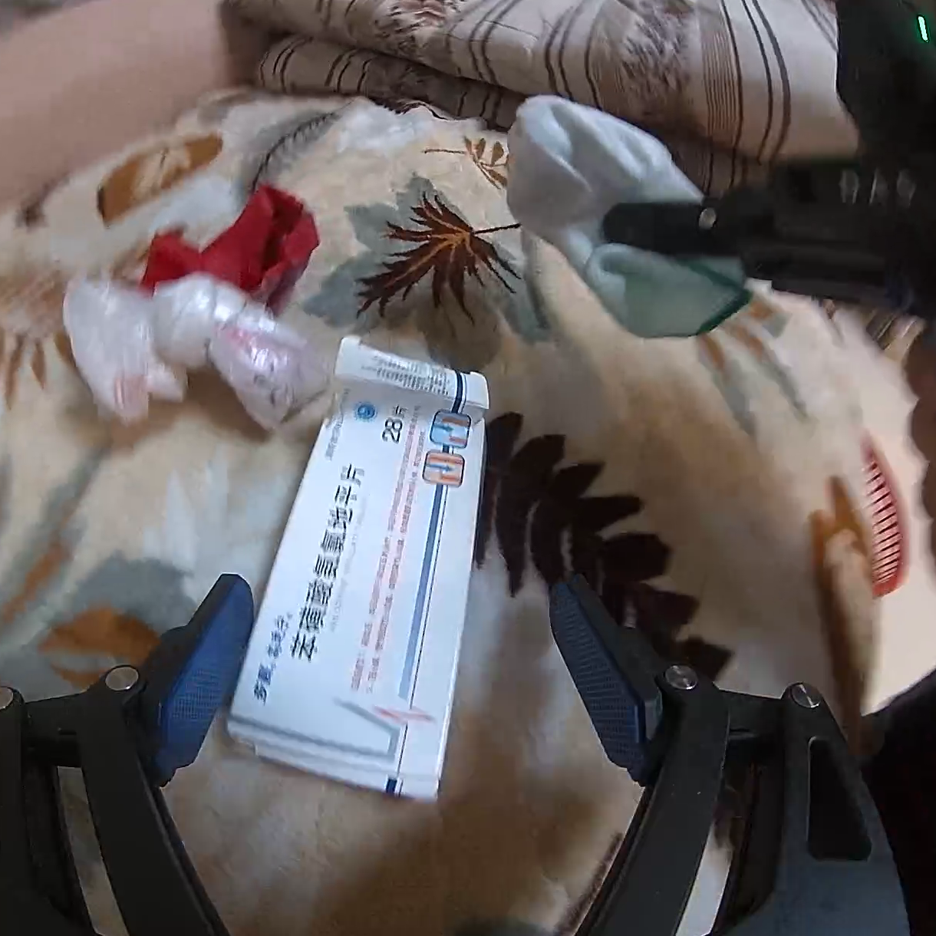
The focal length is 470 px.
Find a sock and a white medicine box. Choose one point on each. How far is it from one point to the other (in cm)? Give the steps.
Sock: pixel (591, 166), depth: about 12.5 cm
White medicine box: pixel (375, 581), depth: about 12.5 cm
Offset across the image: about 14.6 cm
Depth offset = 12.5 - 12.5 = 0.0 cm
Total distance = sqrt(offset across the image^2 + depth offset^2) = sqrt(14.6^2 + 0.0^2) = 14.6 cm
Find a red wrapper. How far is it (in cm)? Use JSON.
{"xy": [245, 248], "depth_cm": 17.1}
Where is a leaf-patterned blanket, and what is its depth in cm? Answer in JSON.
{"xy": [675, 420], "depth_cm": 17.1}
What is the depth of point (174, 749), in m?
0.063
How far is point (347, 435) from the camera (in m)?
0.153
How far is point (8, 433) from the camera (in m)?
0.138
